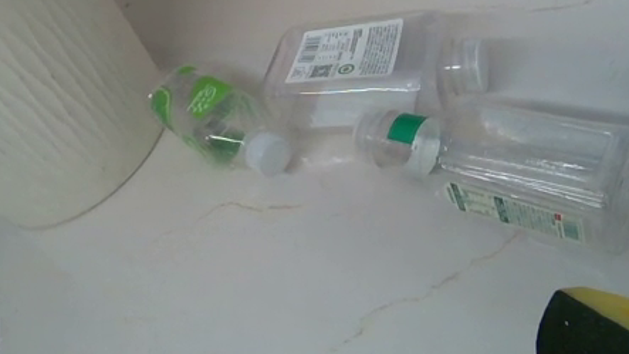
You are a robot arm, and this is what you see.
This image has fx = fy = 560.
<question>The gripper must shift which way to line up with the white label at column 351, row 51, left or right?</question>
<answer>right</answer>
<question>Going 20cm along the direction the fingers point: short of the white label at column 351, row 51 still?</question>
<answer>yes</answer>
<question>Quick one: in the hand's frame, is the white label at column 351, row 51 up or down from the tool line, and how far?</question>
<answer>down 7.8cm</answer>
